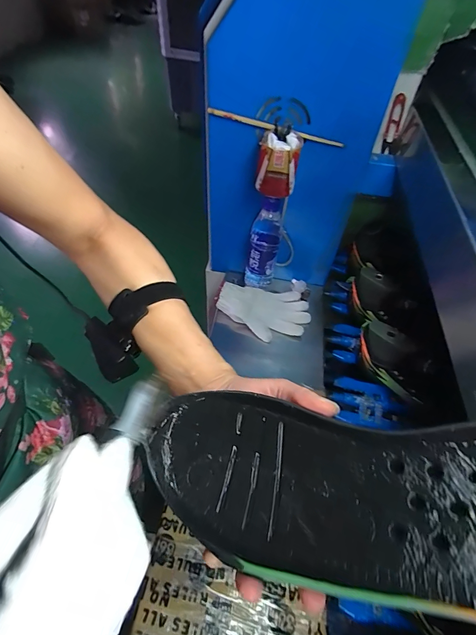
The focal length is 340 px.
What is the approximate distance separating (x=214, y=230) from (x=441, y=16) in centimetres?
51.1

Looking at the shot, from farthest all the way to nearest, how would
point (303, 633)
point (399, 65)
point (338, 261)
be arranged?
point (338, 261) > point (399, 65) > point (303, 633)

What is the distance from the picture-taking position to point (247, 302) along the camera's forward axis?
0.726 meters

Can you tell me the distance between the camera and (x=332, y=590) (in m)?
0.170

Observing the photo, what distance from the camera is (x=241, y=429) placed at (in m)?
0.255

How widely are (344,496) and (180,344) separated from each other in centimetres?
18.0

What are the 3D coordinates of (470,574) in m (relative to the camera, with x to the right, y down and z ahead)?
(0.108, 0.119, 0.158)

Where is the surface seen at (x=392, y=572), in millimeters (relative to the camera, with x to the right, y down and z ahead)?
(78, 128, 171)

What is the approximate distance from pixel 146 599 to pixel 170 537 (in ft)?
0.231

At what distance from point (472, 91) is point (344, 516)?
0.659 metres

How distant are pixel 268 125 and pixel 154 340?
1.411ft

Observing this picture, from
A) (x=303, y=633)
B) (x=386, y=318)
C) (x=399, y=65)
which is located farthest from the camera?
(x=386, y=318)

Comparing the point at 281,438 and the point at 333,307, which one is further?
the point at 333,307

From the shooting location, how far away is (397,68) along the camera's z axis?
0.519 m

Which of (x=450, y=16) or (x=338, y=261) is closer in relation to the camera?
(x=450, y=16)

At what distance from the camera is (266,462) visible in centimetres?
23.9

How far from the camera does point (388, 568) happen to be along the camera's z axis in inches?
6.78

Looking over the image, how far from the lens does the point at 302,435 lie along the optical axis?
23.2 centimetres

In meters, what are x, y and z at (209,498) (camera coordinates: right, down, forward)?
(-0.020, 0.127, 0.239)

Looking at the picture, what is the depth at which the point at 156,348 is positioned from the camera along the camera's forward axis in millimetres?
317

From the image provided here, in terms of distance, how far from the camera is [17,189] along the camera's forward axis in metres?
0.246

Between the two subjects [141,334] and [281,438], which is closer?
[281,438]

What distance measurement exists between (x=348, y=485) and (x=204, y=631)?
377 millimetres
